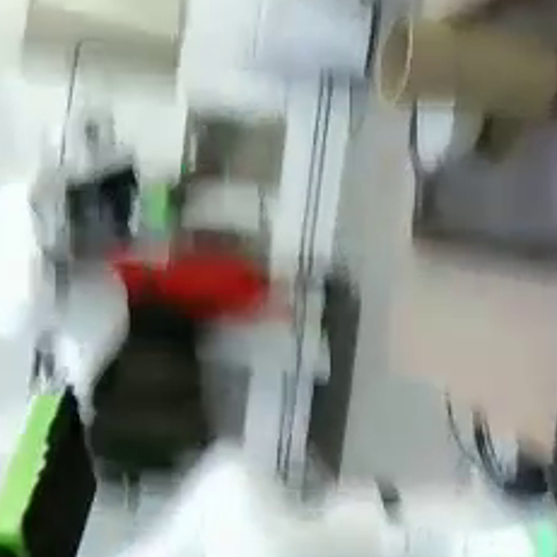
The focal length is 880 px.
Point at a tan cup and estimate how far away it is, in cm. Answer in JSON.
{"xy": [497, 73], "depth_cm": 77.3}
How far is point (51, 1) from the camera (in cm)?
399.7
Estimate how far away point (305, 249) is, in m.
4.434
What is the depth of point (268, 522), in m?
0.918
